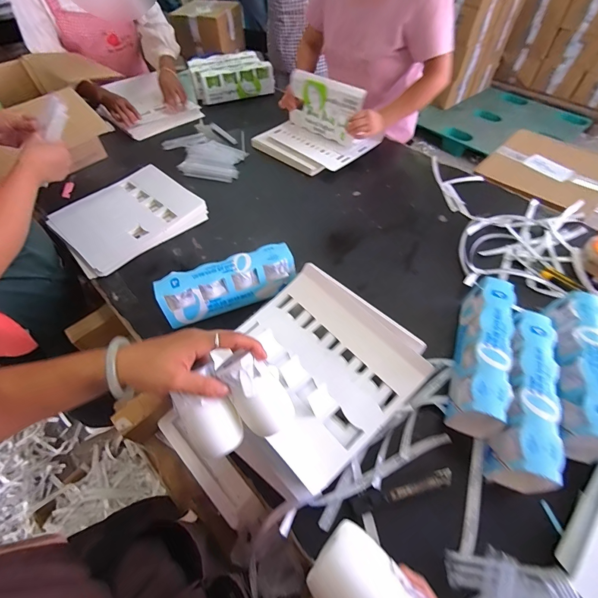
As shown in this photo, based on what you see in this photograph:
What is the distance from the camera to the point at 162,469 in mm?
629

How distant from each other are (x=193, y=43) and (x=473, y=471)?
90.47 inches

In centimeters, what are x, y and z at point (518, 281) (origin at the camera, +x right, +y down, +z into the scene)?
(49.2, -4.0, 72.5)

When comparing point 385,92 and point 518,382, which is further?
point 385,92

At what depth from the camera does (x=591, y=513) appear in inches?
17.44

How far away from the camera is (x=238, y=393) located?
346 millimetres

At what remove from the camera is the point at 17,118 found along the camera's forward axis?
0.638 meters

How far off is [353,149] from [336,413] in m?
0.800

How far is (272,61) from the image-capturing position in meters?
1.912

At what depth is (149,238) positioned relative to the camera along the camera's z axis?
80.1 centimetres

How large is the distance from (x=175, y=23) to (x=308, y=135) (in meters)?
1.337

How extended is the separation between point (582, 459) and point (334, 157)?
0.896 meters

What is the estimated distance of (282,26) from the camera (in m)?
1.732

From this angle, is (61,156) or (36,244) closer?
(61,156)

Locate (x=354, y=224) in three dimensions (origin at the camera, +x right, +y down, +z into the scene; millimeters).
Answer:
(144, -194, 839)

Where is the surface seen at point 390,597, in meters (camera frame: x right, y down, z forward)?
(0.072, 0.235, 0.254)

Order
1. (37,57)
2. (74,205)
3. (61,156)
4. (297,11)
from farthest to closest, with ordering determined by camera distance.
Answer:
(297,11) → (37,57) → (74,205) → (61,156)

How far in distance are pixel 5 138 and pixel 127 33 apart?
79.7cm

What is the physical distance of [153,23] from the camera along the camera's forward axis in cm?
110.9

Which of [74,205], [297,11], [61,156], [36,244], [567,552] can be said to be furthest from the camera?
[297,11]

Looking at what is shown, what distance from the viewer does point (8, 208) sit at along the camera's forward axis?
1.833ft

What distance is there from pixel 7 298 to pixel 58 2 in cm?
99.1

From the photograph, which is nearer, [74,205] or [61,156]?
[61,156]
